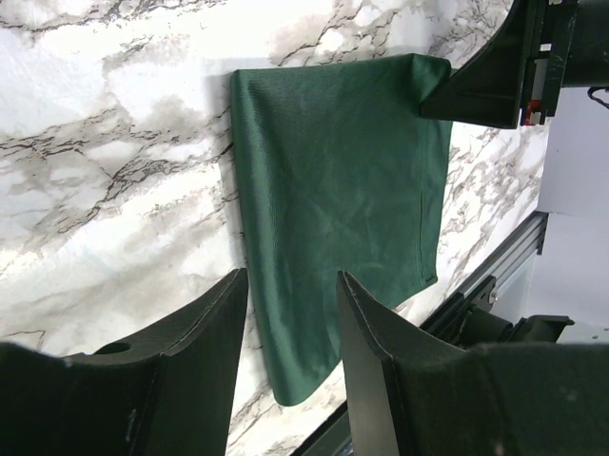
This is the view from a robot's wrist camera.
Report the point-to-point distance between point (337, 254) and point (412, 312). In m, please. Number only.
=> 0.193
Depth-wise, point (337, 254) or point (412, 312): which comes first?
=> point (337, 254)
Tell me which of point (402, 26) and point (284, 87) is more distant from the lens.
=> point (402, 26)
